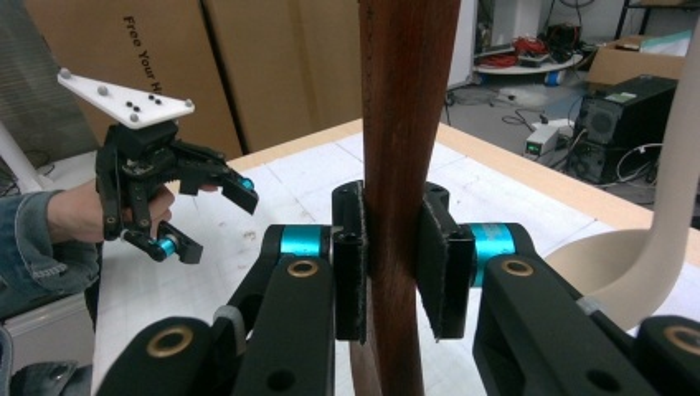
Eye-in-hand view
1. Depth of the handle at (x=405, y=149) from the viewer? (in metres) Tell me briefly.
From where the picture was taken, the handle at (x=405, y=149) is about 0.079 m away.
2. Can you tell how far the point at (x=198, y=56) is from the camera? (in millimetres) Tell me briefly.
The point at (x=198, y=56) is at a depth of 1752 mm.
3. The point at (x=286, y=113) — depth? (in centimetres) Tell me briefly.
From the viewpoint of this photo, the point at (x=286, y=113) is 198.8 cm away.
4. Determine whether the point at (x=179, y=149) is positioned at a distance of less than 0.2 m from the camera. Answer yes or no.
No
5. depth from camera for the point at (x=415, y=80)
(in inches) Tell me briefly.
The point at (x=415, y=80) appears at a camera distance of 2.8 in.
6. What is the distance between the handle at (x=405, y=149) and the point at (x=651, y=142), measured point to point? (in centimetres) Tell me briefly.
The Euclidean distance from the handle at (x=405, y=149) to the point at (x=651, y=142) measures 188.9 cm.
